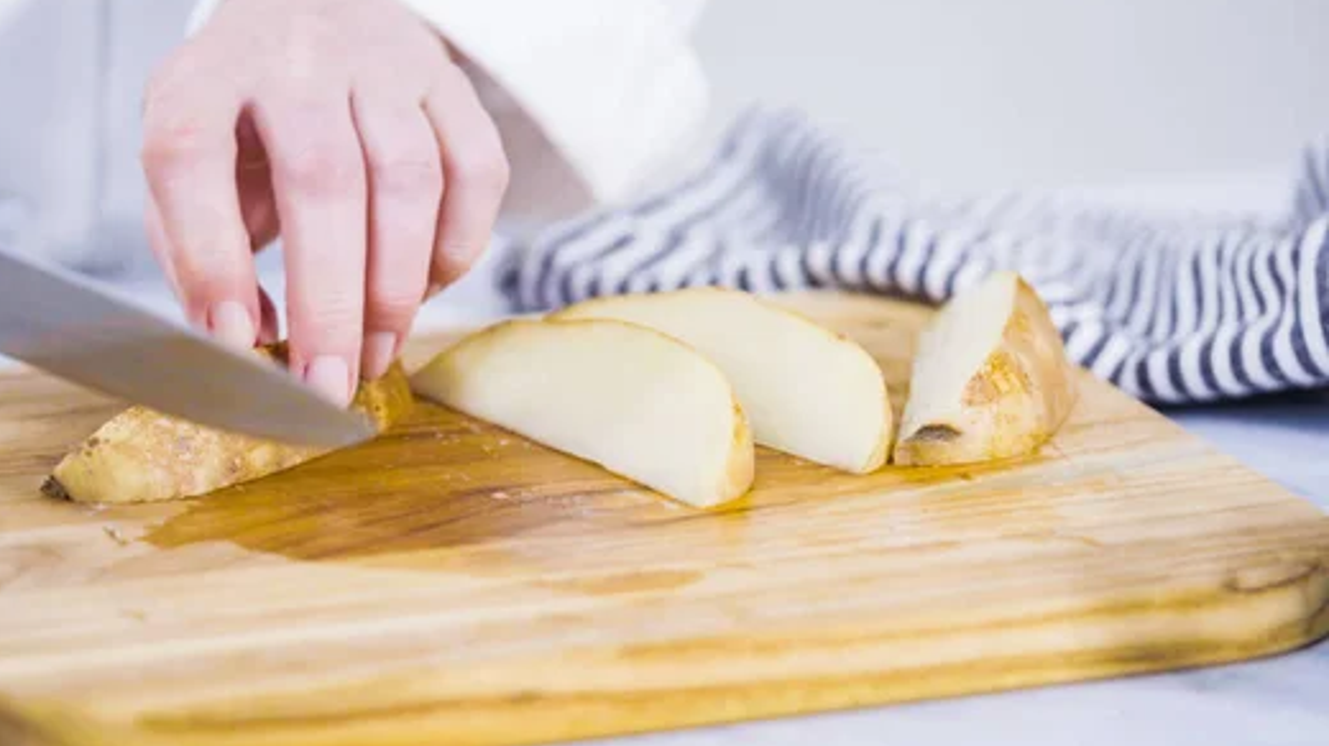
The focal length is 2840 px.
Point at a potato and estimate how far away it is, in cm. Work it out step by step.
Location: (195, 450)
Opposite edges: (42, 486), (412, 402)
Apparent span = √((412 - 42)² + (486 - 402)²) = 379 px
Physical span ≈ 9.2 cm
Depth = focal length · physical span / apparent span = 2840 · 9.2 / 379 = 68.9 cm
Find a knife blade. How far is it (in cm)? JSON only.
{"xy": [65, 325], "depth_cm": 65.7}
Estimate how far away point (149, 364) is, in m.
0.653
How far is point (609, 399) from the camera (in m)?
0.725
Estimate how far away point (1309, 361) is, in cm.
81.1
